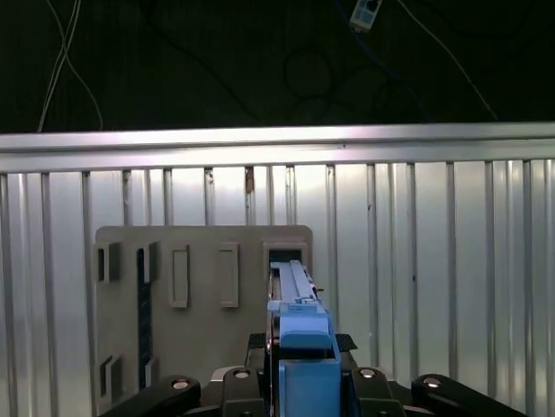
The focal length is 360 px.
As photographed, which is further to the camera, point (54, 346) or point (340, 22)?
point (340, 22)

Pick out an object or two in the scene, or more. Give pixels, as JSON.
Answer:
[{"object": "disk", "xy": [295, 303]}]

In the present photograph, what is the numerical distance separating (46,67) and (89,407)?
3.974 feet

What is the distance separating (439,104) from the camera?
3.966 ft

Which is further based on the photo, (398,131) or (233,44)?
(233,44)

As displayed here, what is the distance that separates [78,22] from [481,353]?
4.637 feet

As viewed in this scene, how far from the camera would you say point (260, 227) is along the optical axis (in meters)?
0.342

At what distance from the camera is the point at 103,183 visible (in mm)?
346

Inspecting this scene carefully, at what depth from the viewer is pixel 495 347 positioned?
14.01 inches

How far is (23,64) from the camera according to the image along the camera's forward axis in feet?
3.844

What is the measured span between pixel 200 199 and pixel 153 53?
1027mm

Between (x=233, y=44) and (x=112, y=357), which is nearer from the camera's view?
(x=112, y=357)

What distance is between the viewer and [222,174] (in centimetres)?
34.9

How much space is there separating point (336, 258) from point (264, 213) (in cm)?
8.5

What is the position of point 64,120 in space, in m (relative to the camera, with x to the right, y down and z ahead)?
(-0.710, -0.294, 1.177)

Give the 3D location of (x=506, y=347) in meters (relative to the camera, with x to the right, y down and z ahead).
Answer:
(0.231, 0.140, 0.356)

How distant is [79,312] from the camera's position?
1.132 ft

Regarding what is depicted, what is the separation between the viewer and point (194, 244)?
0.340 meters
